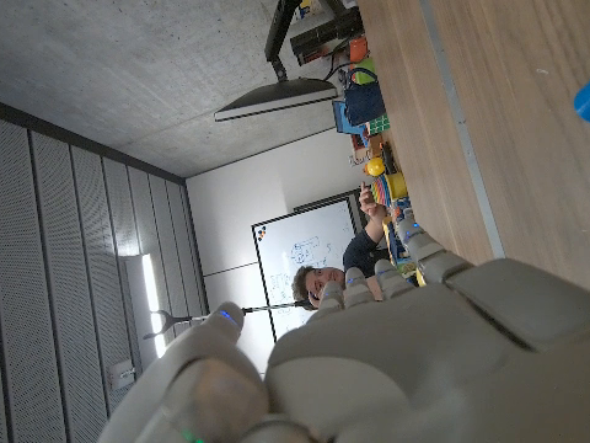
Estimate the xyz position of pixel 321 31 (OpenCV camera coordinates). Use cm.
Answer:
(6.8, -45.2, 72.2)

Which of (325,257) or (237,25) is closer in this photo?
(237,25)

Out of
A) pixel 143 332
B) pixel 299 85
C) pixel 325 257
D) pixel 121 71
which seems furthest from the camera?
pixel 325 257

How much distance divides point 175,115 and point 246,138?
80.8 cm

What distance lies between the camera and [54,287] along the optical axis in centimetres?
149.4

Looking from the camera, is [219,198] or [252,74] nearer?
[252,74]

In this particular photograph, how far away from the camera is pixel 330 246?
9.186ft

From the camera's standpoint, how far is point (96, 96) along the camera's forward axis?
57.34 inches

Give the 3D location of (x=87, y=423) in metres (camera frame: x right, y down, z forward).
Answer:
(-1.163, 1.044, 1.500)

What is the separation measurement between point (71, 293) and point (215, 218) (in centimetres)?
161.9

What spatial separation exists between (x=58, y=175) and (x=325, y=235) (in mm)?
2135

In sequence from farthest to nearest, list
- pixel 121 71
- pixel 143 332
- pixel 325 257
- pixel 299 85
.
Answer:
pixel 325 257, pixel 143 332, pixel 121 71, pixel 299 85

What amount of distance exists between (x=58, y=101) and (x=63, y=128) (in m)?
0.299

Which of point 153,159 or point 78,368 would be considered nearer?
point 78,368

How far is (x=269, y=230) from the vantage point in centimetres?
291.7

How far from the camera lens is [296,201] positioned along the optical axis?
2961 mm

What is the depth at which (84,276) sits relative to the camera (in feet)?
5.476

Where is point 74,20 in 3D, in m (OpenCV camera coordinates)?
(-0.832, -0.695, 1.043)

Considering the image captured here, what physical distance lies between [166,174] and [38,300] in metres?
1.551

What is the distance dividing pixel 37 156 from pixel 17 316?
2.644ft

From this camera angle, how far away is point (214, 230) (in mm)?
3080

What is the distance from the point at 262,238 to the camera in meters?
2.918

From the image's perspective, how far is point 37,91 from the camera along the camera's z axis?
4.361 feet
